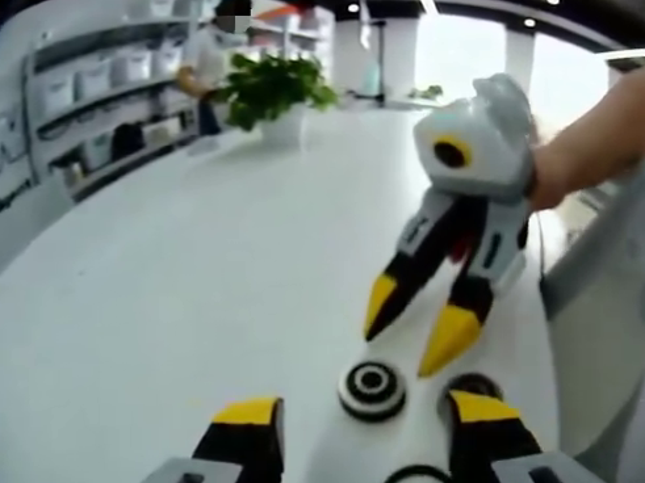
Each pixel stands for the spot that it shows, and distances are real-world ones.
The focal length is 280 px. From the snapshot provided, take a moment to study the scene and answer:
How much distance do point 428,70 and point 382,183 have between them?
488.0 cm

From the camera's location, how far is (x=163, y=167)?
82.6 centimetres

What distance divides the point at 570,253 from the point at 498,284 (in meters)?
0.167

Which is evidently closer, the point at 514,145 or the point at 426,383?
the point at 514,145

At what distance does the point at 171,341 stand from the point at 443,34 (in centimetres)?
546.7

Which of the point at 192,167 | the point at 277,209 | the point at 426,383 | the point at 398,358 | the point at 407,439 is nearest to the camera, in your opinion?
the point at 407,439

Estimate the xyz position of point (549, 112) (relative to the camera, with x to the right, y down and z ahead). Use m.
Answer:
(3.703, -2.371, 3.211)

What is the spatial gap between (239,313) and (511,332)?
24.0cm

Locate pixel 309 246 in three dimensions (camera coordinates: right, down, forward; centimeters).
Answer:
(-1.5, 0.5, 32.2)

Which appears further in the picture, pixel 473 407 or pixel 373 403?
pixel 373 403

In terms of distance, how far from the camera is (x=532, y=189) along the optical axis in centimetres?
16.4

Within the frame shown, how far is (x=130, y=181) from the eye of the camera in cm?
76.3

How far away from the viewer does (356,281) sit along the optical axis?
0.263 meters

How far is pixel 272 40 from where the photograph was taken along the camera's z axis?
2.769 m

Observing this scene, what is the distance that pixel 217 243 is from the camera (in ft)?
1.148

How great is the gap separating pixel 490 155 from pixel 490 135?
1.3cm

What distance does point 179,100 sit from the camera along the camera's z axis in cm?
225.8

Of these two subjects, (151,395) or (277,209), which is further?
(277,209)

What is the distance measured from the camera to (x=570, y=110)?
2852 millimetres

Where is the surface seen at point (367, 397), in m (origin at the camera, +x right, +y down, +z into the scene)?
(0.024, 0.090, 0.143)

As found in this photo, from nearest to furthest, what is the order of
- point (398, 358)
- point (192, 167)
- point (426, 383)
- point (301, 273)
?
point (426, 383) < point (398, 358) < point (301, 273) < point (192, 167)

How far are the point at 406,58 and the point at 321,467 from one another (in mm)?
5391

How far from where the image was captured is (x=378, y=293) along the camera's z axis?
0.197 metres
